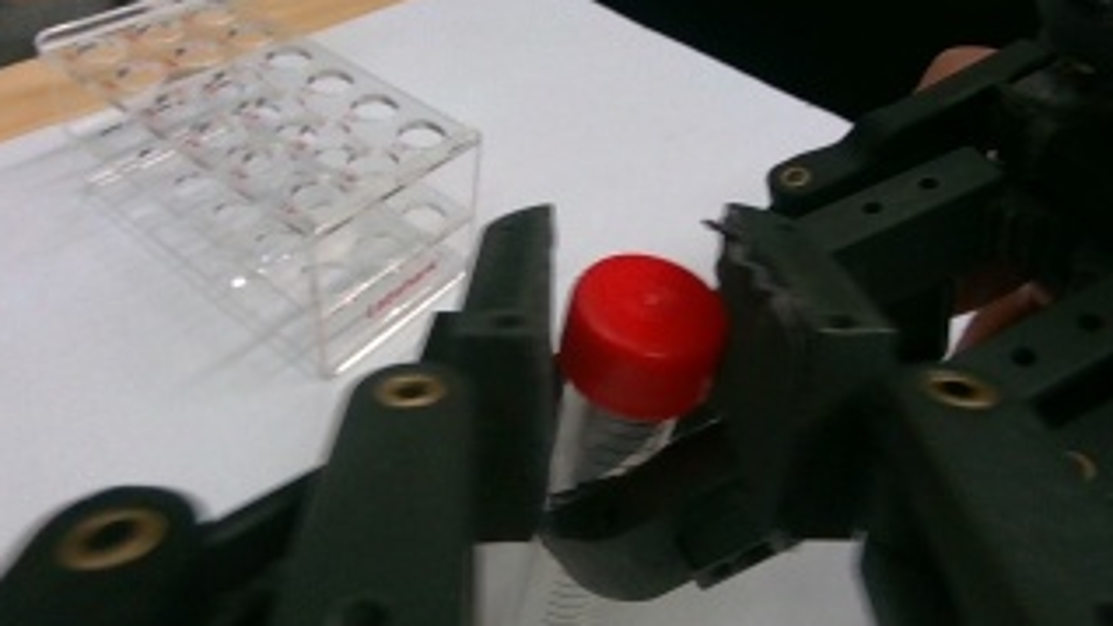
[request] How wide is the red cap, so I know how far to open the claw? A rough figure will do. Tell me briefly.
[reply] The red cap: about 2 cm.
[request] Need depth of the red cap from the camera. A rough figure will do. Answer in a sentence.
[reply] It's about 9 cm away.
